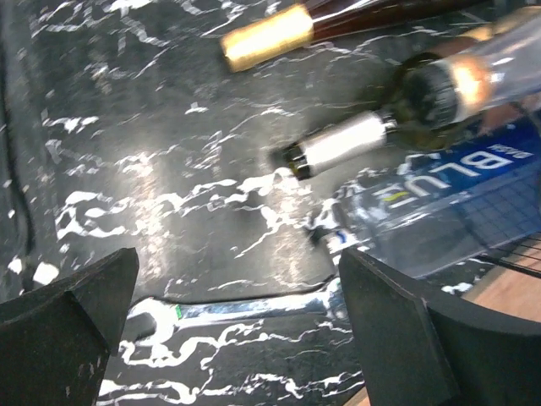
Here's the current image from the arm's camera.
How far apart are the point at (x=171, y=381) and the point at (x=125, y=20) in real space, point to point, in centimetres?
Around 32.5 centimetres, point to point.
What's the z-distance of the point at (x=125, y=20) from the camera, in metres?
Close to 0.302 metres.
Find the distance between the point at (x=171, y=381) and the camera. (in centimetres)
Looks like 33.4 centimetres.
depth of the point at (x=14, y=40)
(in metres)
The camera is 0.298 metres from the point at (x=14, y=40).
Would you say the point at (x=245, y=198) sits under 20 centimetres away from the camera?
no
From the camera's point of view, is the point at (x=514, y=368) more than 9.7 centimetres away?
no
